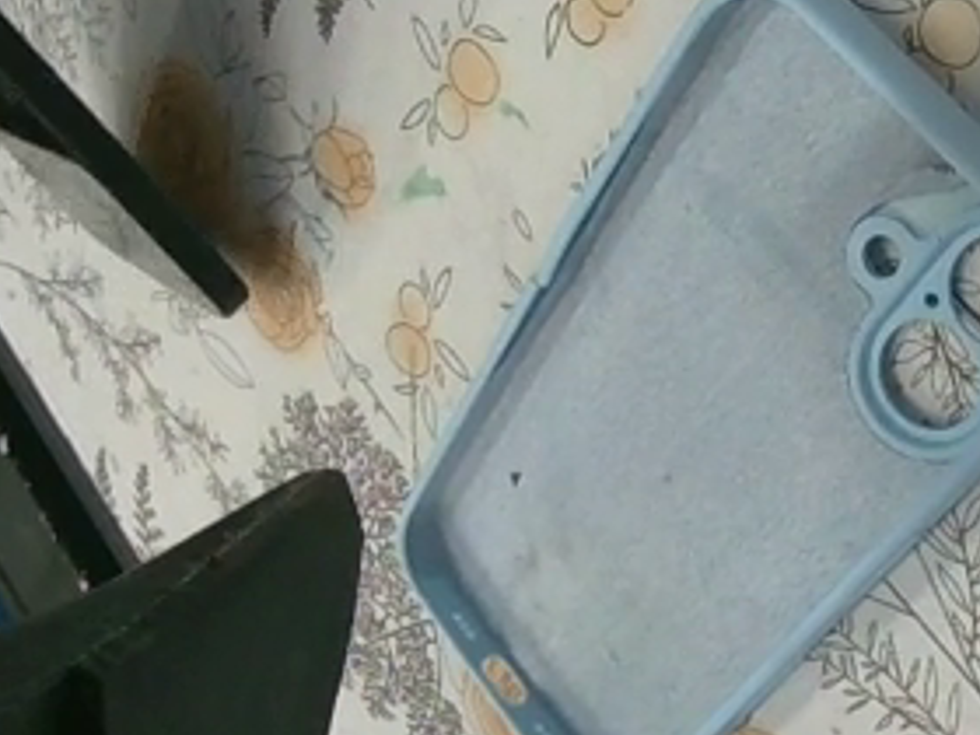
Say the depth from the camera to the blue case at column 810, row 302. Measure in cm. 20.9 cm
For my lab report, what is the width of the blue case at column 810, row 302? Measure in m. 0.077 m
